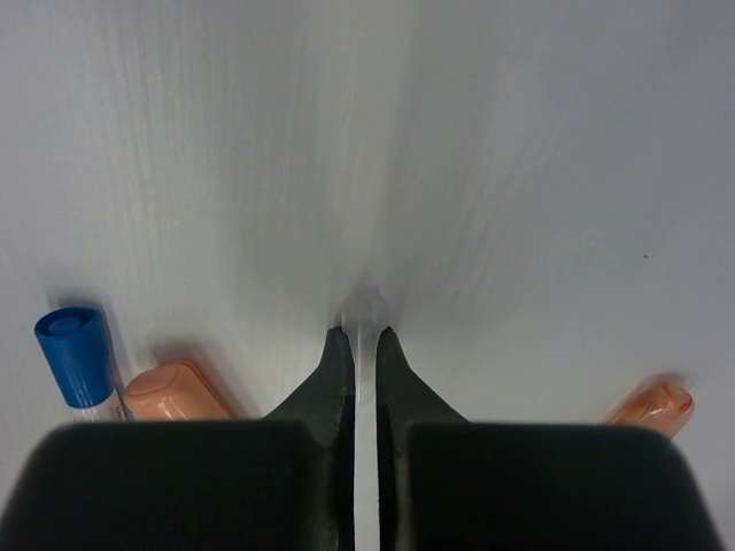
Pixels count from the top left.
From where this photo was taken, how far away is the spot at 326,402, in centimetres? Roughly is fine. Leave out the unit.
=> 9
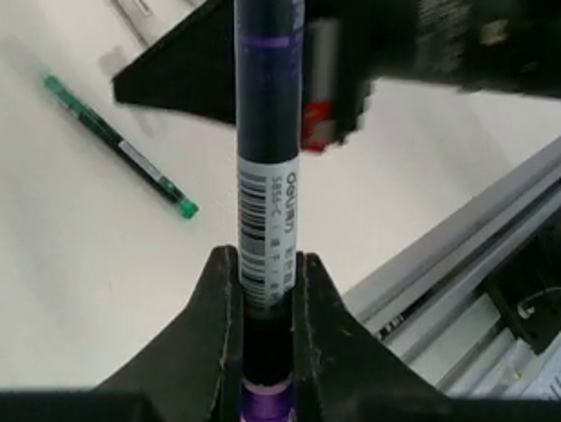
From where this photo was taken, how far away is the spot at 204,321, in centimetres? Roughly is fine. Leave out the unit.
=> 10
